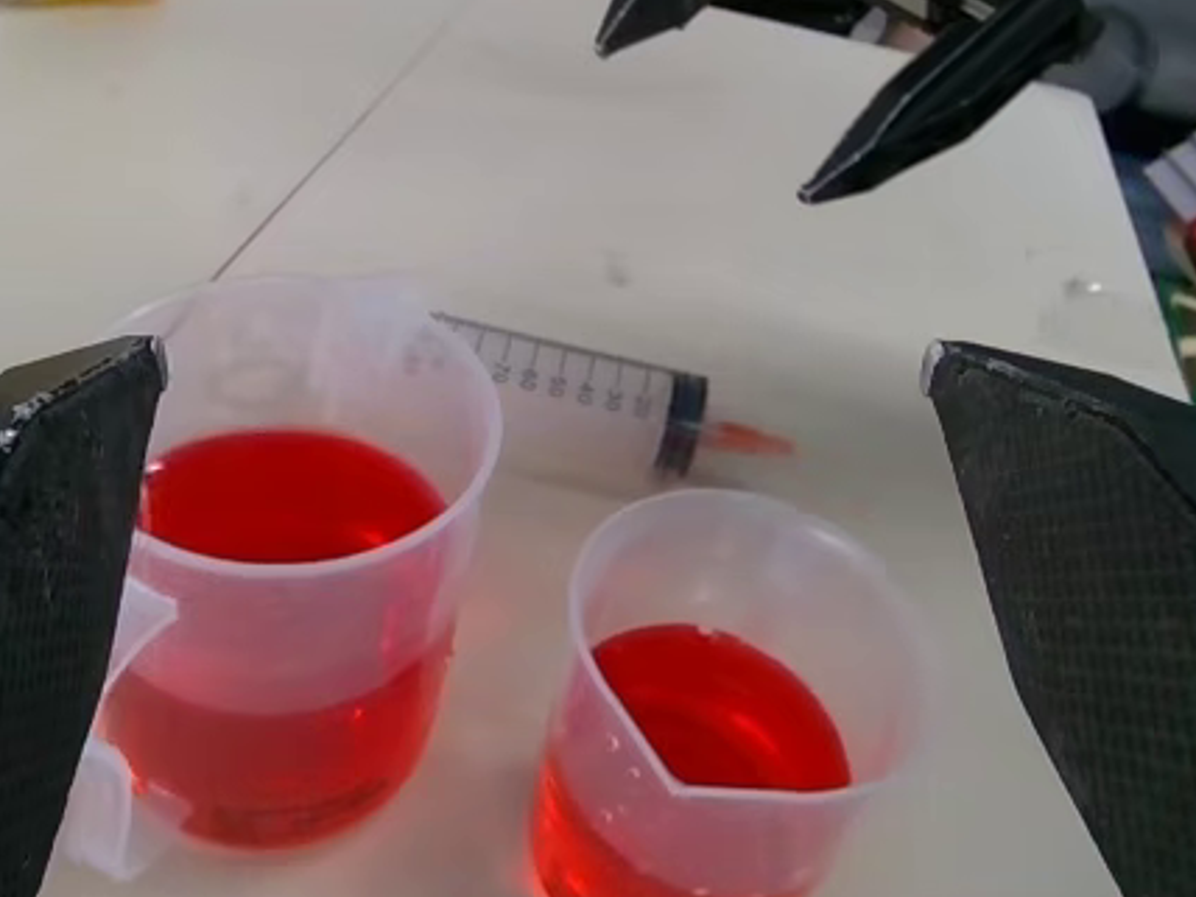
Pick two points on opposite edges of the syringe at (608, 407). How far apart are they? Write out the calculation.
True size ≈ 4.4 cm
Edge pixels: (590, 487), (620, 359)
Size in pixels = √((620 − 590)² + (487 − 359)²) = 131 px
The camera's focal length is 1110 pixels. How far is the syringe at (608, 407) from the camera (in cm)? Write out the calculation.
Distance = focal length × true size ÷ size in pixels = 1110 × 4.4 ÷ 131 = 37.3 cm
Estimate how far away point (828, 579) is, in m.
0.247
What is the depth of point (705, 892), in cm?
21.9
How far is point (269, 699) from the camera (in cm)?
22.0
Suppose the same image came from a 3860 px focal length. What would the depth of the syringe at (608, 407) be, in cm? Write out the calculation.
Distance = focal length × true size ÷ size in pixels = 3860 × 4.4 ÷ 131 = 129.6 cm
